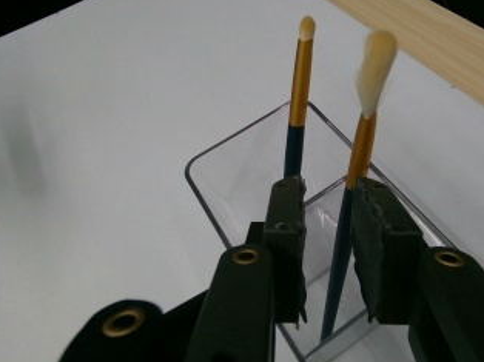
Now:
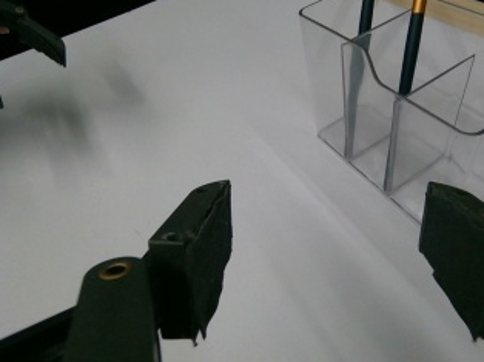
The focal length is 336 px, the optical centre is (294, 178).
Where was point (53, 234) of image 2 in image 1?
out of view
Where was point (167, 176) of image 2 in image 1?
[69, 295]
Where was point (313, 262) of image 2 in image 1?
out of view
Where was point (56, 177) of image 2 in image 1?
out of view
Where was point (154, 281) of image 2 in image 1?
on the gripper
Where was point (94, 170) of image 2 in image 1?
out of view
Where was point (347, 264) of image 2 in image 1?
out of view
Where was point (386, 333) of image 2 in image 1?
out of view
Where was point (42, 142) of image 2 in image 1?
out of view
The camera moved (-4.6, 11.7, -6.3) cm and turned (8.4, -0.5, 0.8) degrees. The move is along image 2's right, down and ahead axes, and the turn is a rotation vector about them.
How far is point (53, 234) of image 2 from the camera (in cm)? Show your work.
Same point in image 1: out of view, so can't triangulate
Depth by eye ≈ 25.9 cm
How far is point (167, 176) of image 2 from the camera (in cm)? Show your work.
Same point in image 1: (69, 295)
Lens distortion: small
Corrected for the turn = (69, 295) rotated by (-8.4, 0.5, -0.8) degrees = (61, 356)
Parallax in y = 356 − 176 = 180 px
Pixels from centre = 356 − 178 = 178 px
Depth = (focal length × move down − pixels from centre × move ahead) / parallax = (336 × 11.7 − 178 × (-6.3)) / 180 = (3931.2 − (-1121.4)) / 180 = 5052.6 / 180 = 28.1 cm
